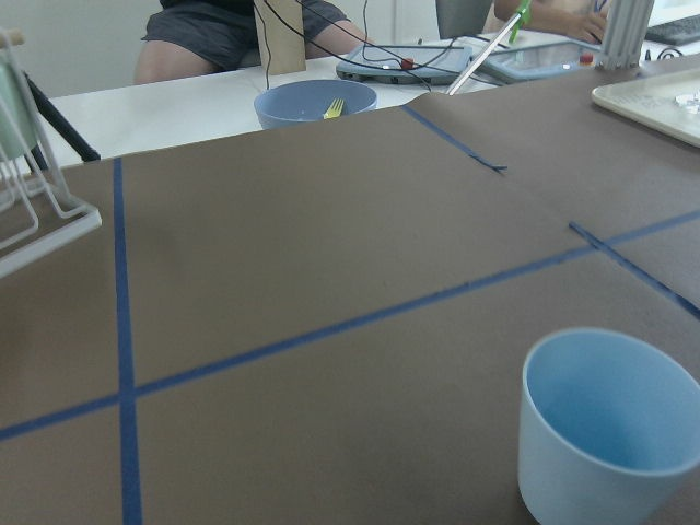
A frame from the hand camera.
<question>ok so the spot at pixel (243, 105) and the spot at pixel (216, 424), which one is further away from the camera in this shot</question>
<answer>the spot at pixel (243, 105)</answer>
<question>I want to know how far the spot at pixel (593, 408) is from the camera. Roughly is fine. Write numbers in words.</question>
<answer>eleven inches</answer>
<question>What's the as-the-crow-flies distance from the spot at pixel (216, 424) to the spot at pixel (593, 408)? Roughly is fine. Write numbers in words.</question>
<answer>nine inches</answer>
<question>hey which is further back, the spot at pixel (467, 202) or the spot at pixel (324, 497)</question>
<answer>the spot at pixel (467, 202)</answer>
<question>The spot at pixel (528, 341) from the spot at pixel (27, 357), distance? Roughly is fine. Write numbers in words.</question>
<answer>fourteen inches</answer>
